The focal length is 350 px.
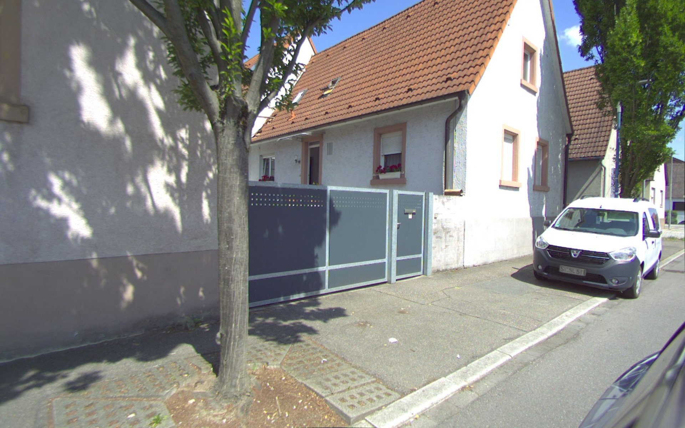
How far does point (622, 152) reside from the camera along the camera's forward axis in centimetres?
999

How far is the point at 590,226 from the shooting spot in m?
8.27

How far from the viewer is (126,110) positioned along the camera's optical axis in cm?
364

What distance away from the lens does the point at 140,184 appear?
3.82m

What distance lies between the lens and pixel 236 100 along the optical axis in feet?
8.06

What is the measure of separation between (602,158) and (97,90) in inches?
766

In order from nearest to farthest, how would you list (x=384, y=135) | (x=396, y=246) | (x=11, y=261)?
(x=11, y=261)
(x=396, y=246)
(x=384, y=135)

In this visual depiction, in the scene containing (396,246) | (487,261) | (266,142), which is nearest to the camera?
(396,246)

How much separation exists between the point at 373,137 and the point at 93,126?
7.97 m

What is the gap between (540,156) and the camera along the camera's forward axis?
11.6 meters

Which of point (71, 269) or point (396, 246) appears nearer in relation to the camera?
point (71, 269)

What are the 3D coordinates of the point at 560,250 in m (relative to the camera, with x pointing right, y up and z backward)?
(4.15, -0.74, -6.61)

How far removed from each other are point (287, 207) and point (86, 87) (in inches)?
105

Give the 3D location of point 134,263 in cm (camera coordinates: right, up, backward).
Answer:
(-217, -55, -378)

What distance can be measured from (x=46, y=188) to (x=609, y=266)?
7.99 meters

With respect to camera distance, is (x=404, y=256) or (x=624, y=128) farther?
(x=624, y=128)

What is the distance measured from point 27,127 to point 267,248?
2.83 meters

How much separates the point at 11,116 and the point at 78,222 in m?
1.02

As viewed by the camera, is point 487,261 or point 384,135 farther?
point 384,135

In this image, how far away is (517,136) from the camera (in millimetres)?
10171

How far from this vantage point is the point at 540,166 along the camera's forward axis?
38.3 feet

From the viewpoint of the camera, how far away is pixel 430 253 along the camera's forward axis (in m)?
7.43

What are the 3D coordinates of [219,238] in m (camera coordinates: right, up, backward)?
(-1.47, -0.34, -4.42)
